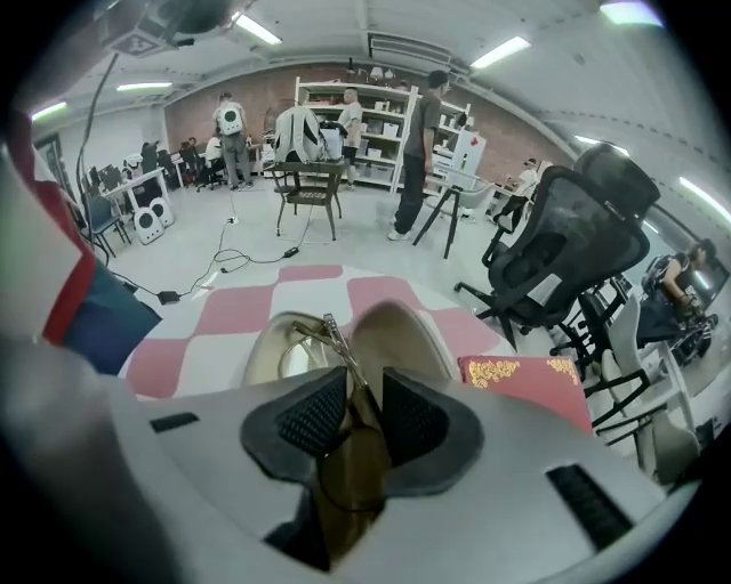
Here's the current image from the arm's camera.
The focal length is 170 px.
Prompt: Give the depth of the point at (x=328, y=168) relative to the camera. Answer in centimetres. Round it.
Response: The depth is 107 centimetres.

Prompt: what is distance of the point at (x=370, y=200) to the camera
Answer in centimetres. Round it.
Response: The depth is 250 centimetres.

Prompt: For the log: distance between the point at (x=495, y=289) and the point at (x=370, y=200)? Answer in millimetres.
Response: Straight line: 2264 millimetres.

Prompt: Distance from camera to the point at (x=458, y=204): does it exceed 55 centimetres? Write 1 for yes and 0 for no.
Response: 1

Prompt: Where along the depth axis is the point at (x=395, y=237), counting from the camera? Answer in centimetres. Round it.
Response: The camera is 168 centimetres from the point at (x=395, y=237).

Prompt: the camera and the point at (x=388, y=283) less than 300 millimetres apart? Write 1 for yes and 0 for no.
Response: 1

